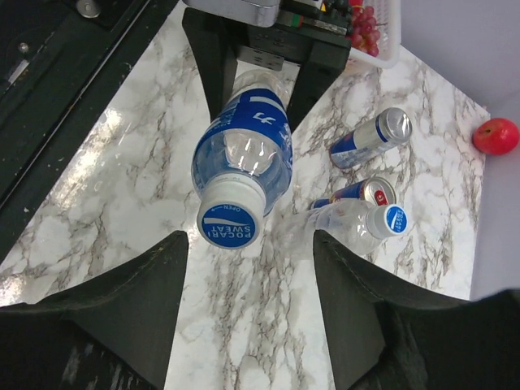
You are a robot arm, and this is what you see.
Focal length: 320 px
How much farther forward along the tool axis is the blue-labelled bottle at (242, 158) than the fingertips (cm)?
Around 3.6 centimeters forward.

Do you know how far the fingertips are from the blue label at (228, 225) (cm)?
1.5 centimeters, roughly.

